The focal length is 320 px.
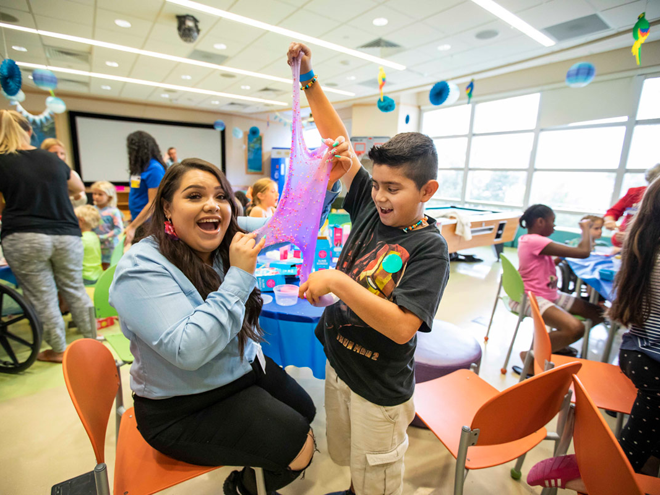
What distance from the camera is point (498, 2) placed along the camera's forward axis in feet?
11.6

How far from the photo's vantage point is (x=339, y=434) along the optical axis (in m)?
1.13

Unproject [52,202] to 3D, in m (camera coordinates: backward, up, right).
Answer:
(-2.03, 0.30, -1.87)

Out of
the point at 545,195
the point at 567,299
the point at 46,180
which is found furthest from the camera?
the point at 545,195

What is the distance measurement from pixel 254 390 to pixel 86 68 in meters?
7.57

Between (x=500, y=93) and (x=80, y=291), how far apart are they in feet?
26.0

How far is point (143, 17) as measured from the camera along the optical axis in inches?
149

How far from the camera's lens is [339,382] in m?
1.07

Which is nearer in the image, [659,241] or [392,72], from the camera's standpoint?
[659,241]

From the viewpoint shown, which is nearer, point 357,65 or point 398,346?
point 398,346

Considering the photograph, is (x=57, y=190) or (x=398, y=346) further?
(x=57, y=190)

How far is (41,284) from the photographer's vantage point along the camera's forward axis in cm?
209

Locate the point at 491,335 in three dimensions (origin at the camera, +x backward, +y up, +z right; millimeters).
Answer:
(-2979, -812, 1478)

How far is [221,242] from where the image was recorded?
1134 mm

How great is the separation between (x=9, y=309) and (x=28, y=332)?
60 centimetres

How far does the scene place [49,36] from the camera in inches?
170

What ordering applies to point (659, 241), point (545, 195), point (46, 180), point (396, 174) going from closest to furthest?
point (396, 174) → point (659, 241) → point (46, 180) → point (545, 195)

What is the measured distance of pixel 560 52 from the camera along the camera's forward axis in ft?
17.1

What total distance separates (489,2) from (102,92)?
28.6ft

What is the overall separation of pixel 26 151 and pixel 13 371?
1.50m

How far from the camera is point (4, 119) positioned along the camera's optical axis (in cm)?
186

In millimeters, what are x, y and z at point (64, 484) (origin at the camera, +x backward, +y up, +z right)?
(-782, -612, -686)

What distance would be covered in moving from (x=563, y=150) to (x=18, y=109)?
1164 cm
